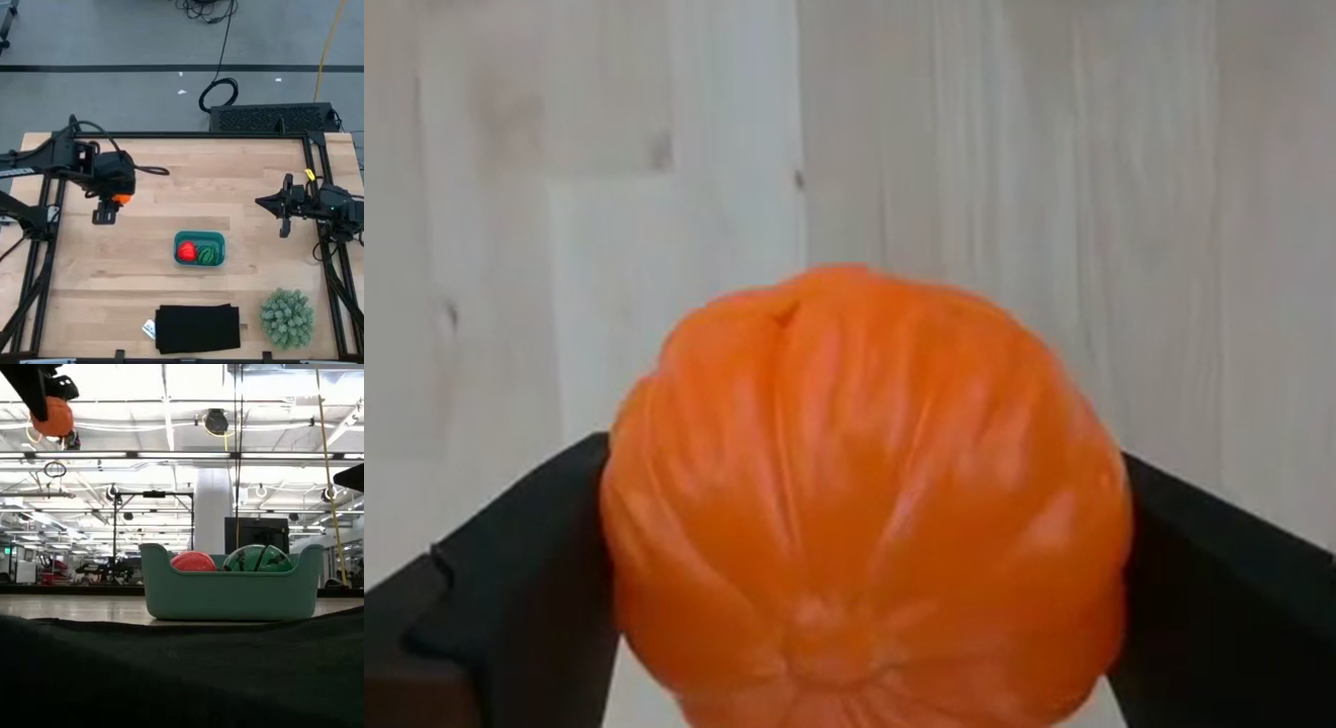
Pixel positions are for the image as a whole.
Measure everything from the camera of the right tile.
Q: Please tell me the depth of the orange round produce at pixel (x=860, y=533) as seen from the camera.
A: About 2.8 inches from the camera.
